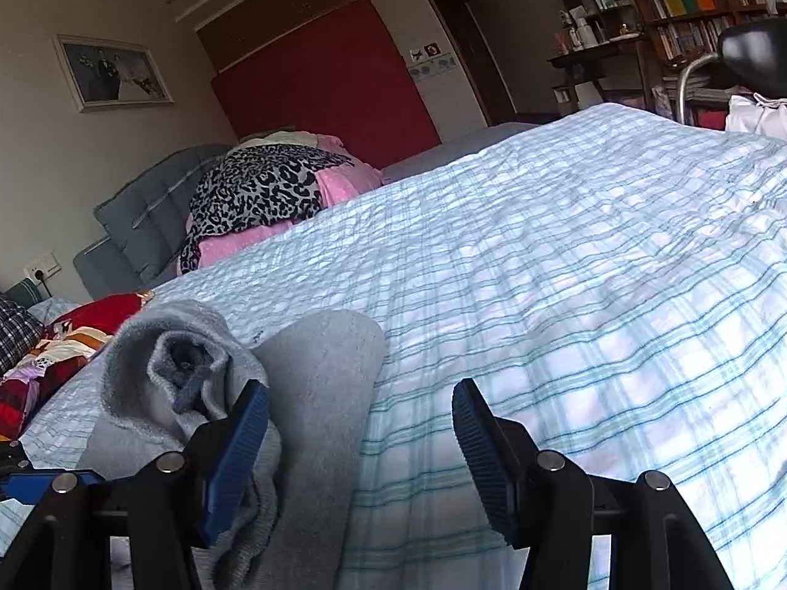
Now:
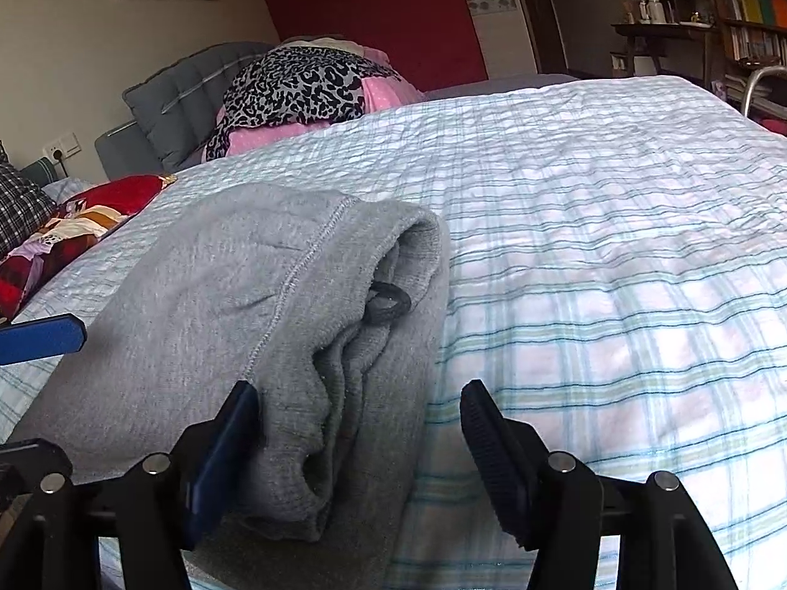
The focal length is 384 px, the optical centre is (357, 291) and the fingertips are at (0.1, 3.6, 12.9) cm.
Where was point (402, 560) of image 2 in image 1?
out of view
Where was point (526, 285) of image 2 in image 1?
[449, 375]
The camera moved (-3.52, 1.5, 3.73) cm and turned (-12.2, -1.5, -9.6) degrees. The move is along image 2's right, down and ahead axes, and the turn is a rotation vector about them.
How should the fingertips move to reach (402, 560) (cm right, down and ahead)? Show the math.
Same point in image 1: out of view, so can't triangulate
Depth by eye ≈ 11.0 cm
Right of the camera ≈ 1.6 cm
Down from the camera ≈ 9.5 cm
Offset = (right, down, depth) - fingertips = (1.6, 9.5, 11.0) - (0.1, 3.6, 12.9) = (1.5, 5.9, -1.9) cm
Between the fingers? no
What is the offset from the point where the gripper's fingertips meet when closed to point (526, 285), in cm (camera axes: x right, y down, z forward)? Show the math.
Same point in image 1: (449, 375)
Lens distortion: too large to triangulate
Depth by eye ≈ 19.6 cm
Right of the camera ≈ 9.3 cm
Down from the camera ≈ -0.3 cm
Offset = (right, down, depth) - fingertips = (9.3, -0.3, 19.6) - (0.1, 3.6, 12.9) = (9.2, -3.9, 6.7) cm
Between the fingers? no
